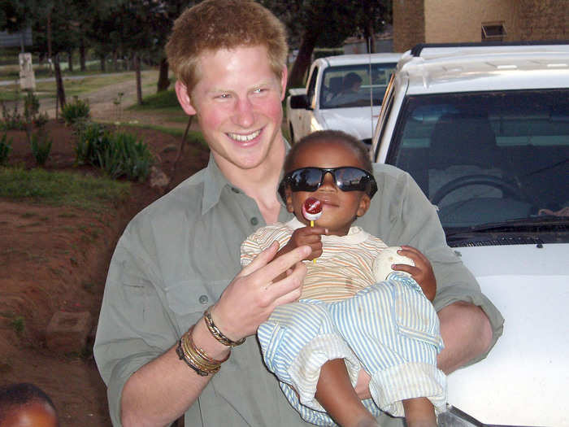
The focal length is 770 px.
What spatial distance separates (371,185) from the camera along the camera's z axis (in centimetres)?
238

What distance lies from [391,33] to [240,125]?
46265mm

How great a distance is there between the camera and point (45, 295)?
294 inches

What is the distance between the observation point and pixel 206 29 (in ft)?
7.68

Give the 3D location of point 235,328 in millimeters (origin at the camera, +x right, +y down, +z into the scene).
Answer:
(-128, 299, 2014)

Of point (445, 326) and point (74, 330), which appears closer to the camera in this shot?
point (445, 326)

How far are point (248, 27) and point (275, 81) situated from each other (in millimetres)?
200

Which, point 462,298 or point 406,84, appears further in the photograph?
point 406,84

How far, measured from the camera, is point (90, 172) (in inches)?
527

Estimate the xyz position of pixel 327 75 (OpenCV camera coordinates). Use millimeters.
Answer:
(653, -2114, 11797)

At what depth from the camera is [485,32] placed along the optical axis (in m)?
16.0

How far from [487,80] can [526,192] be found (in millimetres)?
661

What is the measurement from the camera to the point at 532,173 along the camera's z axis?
12.7ft

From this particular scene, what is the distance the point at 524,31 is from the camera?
15219 mm

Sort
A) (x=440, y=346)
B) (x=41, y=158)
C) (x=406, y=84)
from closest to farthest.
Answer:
(x=440, y=346) → (x=406, y=84) → (x=41, y=158)

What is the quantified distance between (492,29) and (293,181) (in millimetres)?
15754

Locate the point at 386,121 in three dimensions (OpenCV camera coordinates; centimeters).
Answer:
(58, -52, 437)

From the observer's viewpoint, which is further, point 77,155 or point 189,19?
point 77,155

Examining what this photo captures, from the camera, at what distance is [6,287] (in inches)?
285

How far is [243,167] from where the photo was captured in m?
2.48

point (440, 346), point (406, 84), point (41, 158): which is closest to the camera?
point (440, 346)

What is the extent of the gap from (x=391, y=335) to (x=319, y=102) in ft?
31.2

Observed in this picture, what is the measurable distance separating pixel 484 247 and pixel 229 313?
5.61 ft
